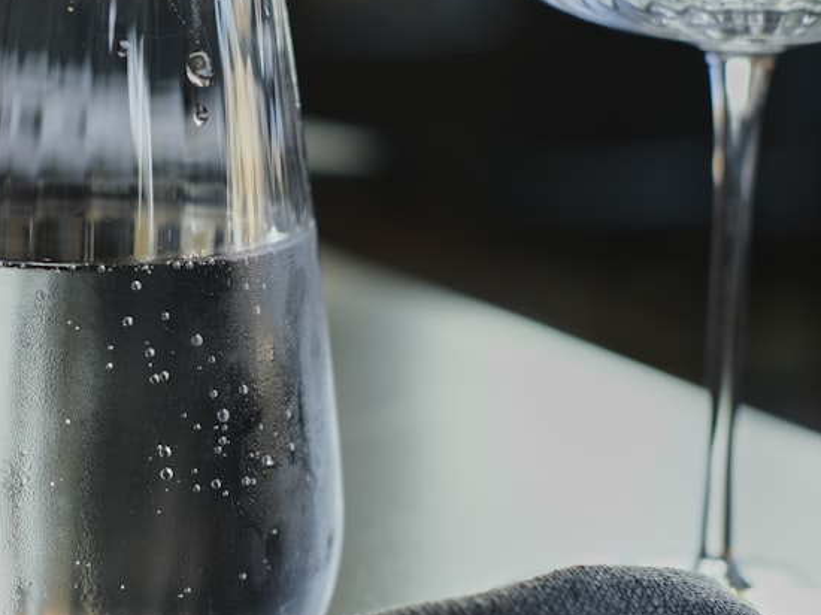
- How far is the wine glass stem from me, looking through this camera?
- Approximately 17 inches.
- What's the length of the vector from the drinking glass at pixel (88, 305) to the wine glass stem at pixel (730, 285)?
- It's about 5 inches.
